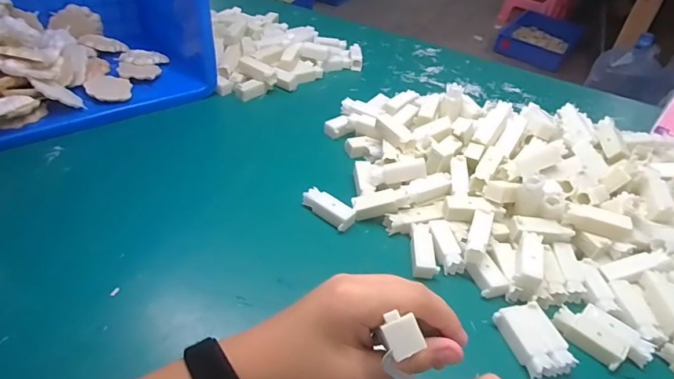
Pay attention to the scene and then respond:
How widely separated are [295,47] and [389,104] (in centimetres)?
21.8

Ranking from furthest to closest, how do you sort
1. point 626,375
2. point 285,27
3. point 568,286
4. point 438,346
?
point 285,27, point 568,286, point 626,375, point 438,346

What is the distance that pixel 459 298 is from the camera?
42.4cm

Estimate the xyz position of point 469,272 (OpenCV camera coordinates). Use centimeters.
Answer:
(13.2, 8.3, 43.8)

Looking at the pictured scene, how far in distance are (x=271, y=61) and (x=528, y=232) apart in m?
0.47

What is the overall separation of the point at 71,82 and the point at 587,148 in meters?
0.67

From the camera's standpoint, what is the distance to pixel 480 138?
20.53 inches

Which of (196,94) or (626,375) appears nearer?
(626,375)

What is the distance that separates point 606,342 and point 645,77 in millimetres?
1971

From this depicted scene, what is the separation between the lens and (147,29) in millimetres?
755

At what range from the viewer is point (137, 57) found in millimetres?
673

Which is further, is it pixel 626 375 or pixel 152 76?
pixel 152 76

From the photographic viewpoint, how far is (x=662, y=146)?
57.0 cm

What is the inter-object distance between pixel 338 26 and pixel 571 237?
0.65 meters

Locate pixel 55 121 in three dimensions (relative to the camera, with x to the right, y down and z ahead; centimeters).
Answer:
(-36.0, -8.7, 56.1)

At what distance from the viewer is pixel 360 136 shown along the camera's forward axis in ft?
1.96

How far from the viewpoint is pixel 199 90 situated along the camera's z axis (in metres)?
0.66

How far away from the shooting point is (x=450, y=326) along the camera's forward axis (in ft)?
0.83

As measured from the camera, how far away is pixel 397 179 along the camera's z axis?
0.51 metres

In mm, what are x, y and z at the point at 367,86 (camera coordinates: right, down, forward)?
(52, -173, 747)

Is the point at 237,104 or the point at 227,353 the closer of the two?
the point at 227,353

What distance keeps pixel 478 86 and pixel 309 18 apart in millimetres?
382

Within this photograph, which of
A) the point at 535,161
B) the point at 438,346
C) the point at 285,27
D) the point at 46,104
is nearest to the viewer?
the point at 438,346
